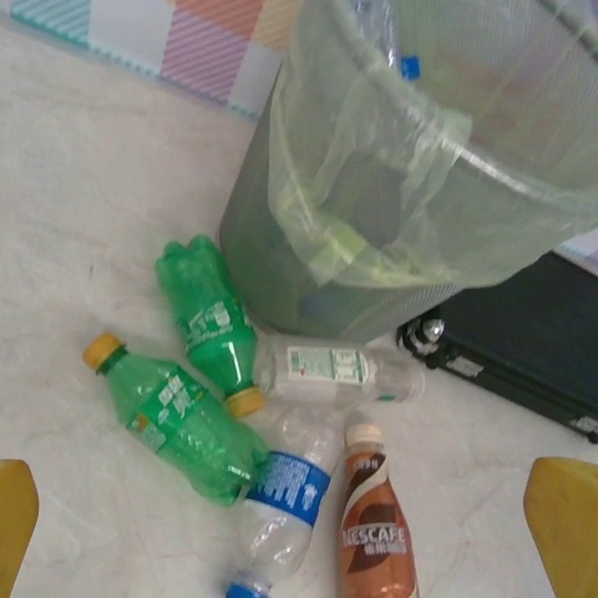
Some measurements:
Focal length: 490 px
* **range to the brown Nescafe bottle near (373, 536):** 37 centimetres
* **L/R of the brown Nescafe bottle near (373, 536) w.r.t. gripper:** right
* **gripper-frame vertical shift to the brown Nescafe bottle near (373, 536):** down: 25 centimetres
